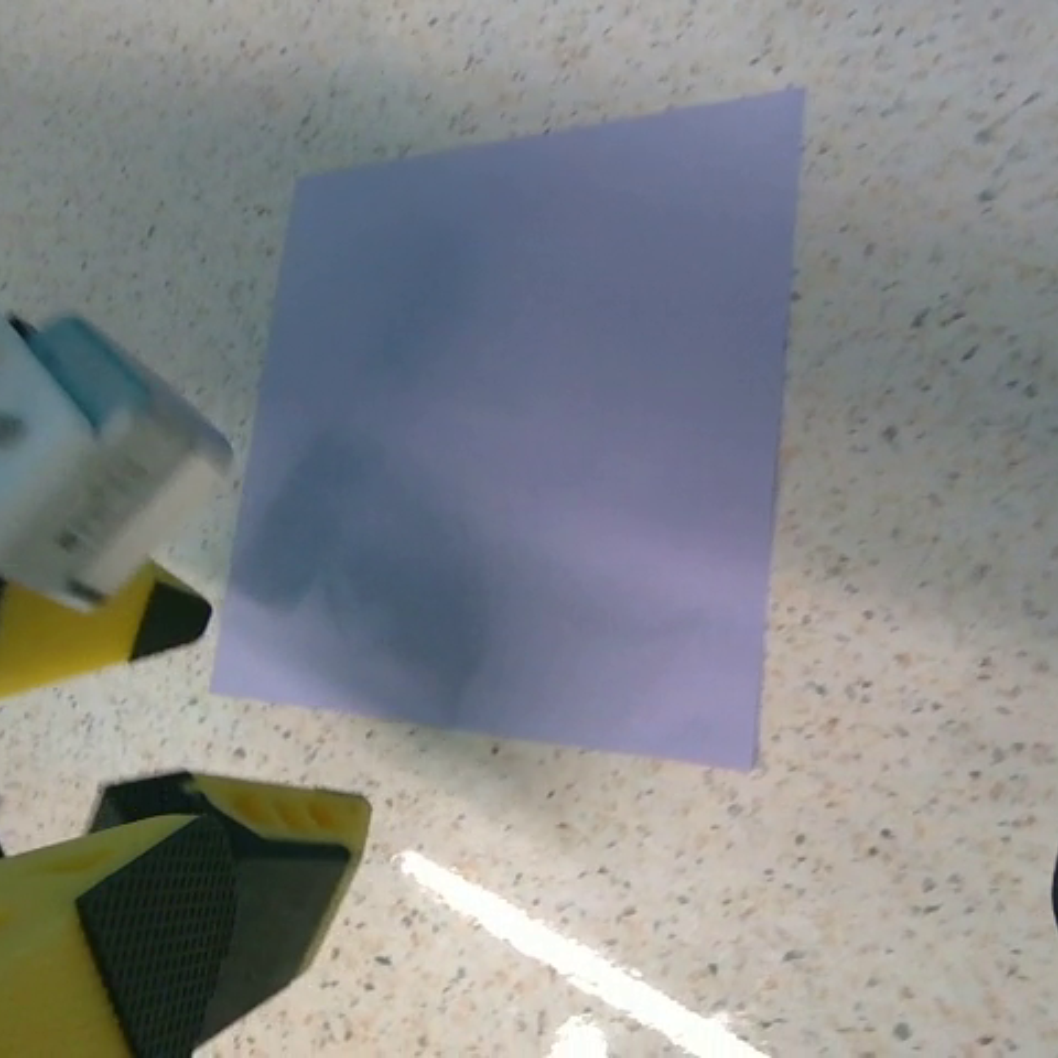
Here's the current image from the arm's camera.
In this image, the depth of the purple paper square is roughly 269mm.
